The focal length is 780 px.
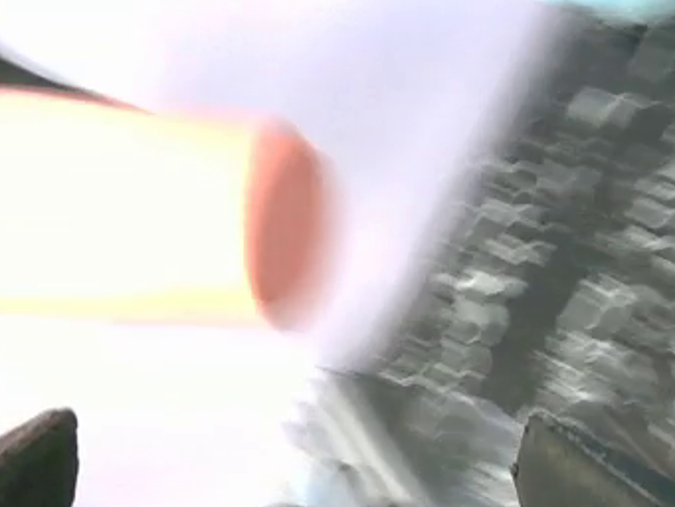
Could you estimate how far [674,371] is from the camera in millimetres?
498

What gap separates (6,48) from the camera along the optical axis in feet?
2.056

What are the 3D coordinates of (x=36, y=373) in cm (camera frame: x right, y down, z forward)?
(-29.5, 11.7, 73.7)

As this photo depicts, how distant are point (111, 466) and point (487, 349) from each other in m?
0.413

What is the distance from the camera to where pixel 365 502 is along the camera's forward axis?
29.05 inches

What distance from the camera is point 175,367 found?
0.773 metres

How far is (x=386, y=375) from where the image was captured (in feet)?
2.614

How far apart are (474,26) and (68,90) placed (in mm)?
482

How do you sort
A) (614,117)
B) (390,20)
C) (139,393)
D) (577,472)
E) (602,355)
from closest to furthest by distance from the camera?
1. (577,472)
2. (602,355)
3. (614,117)
4. (390,20)
5. (139,393)

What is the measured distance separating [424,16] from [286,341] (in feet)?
1.107

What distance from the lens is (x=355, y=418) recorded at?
815mm

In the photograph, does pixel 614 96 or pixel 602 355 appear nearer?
pixel 602 355

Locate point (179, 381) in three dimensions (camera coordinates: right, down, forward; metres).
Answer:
(-0.163, 0.131, 0.780)

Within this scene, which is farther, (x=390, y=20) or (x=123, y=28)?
(x=390, y=20)

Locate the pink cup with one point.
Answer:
[94,206]

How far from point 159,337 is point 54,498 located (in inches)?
25.35

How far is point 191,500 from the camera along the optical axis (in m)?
0.833

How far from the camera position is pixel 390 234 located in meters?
0.780
